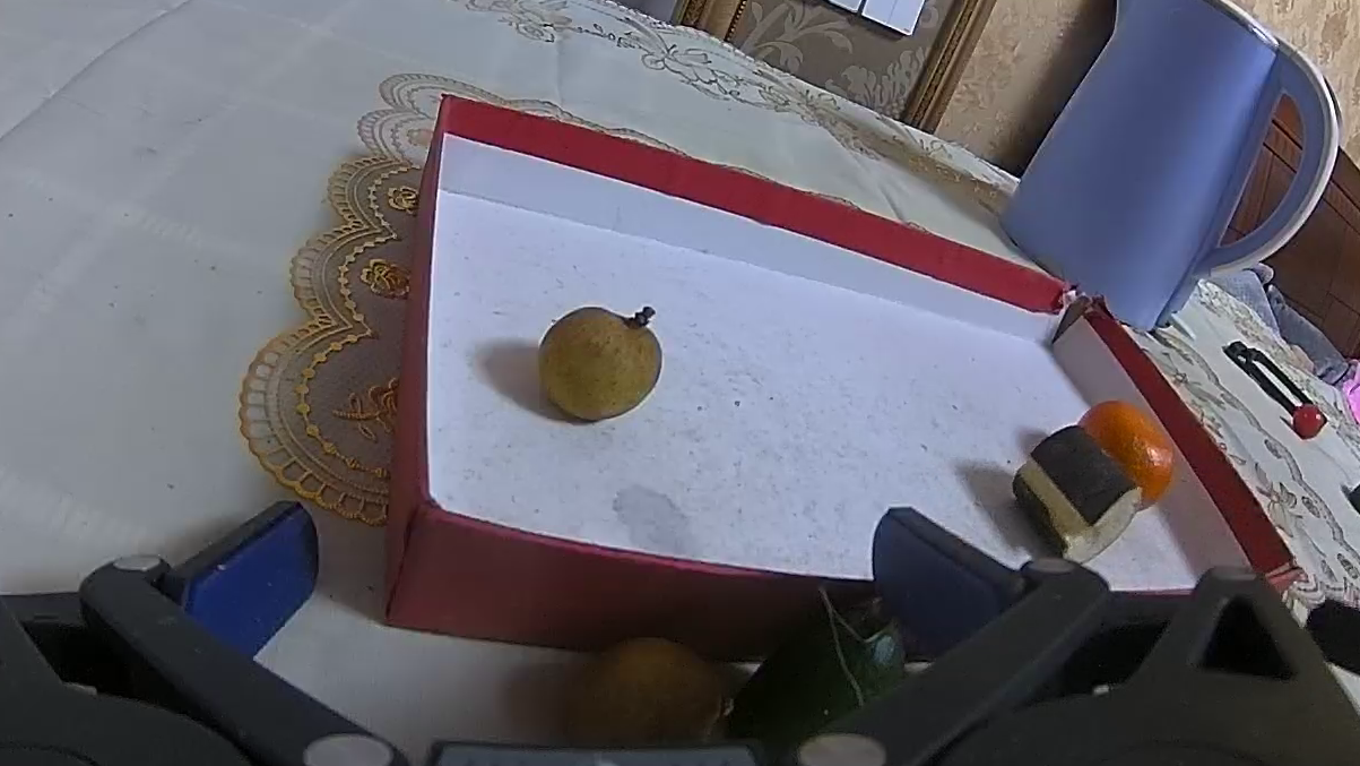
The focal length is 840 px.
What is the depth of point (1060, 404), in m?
0.327
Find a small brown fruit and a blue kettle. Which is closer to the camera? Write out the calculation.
Small brown fruit: pixel (600, 362), depth ~ 19.9 cm
Blue kettle: pixel (1152, 162), depth ~ 44.8 cm
Depths: 19.9 < 44.8
Answer: small brown fruit
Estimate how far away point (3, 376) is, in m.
0.150
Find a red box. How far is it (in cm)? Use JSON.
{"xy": [734, 196], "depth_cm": 30.9}
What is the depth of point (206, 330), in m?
0.188
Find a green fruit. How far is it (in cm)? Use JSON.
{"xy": [819, 665], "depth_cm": 13.4}
